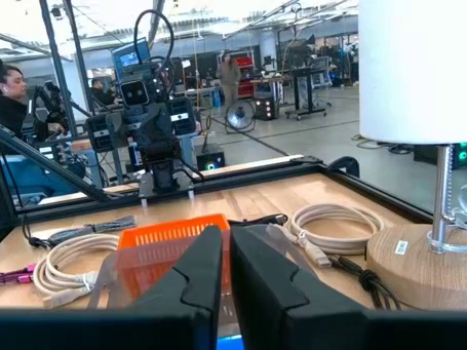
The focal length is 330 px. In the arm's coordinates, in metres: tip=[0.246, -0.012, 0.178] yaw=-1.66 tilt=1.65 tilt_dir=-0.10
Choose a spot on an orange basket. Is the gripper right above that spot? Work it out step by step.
Orange basket: pixel (148, 261)
Where the gripper would land: below the image
Gap right in the image ~ -0.085 m
Gap up in the image ~ 0.235 m
Image right, in the arm's axes = (cos(yaw), sin(yaw)) = (cos(-1.66), sin(-1.66)) = (-0.089, -0.996)
Image up, in the arm's axes = (-sin(yaw), cos(yaw)) = (0.996, -0.089)
Move = gap right * image right + gap up * image up = -0.085 * (-0.089, -0.996) + 0.235 * (0.996, -0.089) = (0.242, 0.064) m
Target = tip + move = (0.246, -0.012) + (0.242, 0.064) = (0.488, 0.052) m
Length of the move = sqrt(0.242**2 + 0.064**2) = 0.250 m
Lined up (within 0.02 m)? 0.250 >= 0.02, so no
